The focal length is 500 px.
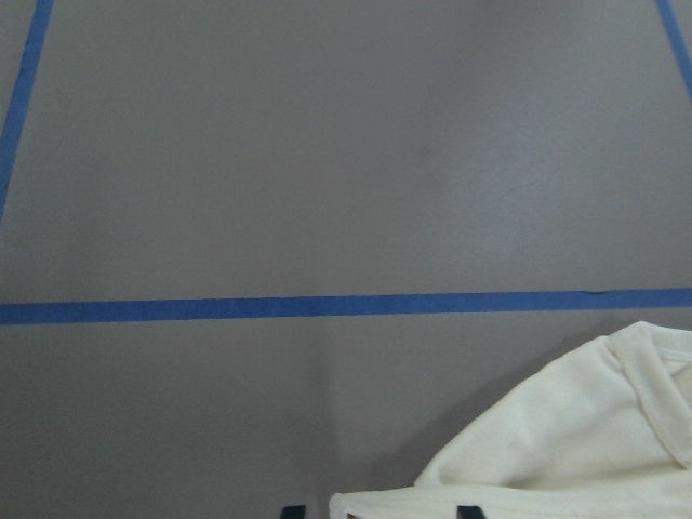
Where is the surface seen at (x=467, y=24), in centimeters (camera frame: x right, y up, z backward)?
(8.4, 16.5, -34.8)

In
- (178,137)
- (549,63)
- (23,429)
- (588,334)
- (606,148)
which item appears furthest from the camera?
(549,63)

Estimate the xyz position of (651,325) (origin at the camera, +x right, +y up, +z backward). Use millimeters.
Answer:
(161, -34, -266)

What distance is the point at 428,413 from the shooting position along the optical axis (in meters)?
0.25

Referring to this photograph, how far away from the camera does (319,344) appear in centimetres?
25.6

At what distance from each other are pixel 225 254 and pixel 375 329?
0.09 metres

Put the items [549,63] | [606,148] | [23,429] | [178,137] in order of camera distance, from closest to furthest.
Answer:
[23,429] → [178,137] → [606,148] → [549,63]

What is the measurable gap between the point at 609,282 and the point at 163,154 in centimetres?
26.3

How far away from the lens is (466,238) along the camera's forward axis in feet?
0.94

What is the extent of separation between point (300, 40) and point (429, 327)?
20.4cm

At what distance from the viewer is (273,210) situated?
0.923 feet

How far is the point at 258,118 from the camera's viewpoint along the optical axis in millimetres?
303

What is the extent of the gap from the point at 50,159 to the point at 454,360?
247 millimetres

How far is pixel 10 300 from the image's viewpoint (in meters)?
0.25

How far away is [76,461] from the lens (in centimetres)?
22.6

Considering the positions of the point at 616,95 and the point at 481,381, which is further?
the point at 616,95

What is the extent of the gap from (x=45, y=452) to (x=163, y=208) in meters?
0.13

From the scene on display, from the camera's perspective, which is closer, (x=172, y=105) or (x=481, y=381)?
(x=481, y=381)

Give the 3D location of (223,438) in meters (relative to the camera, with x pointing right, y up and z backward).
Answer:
(-0.058, -0.082, -0.235)

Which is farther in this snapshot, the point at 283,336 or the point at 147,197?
the point at 147,197

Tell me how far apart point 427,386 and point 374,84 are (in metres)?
0.19

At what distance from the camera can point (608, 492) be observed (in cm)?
23.4

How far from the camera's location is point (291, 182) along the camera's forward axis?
0.948 ft
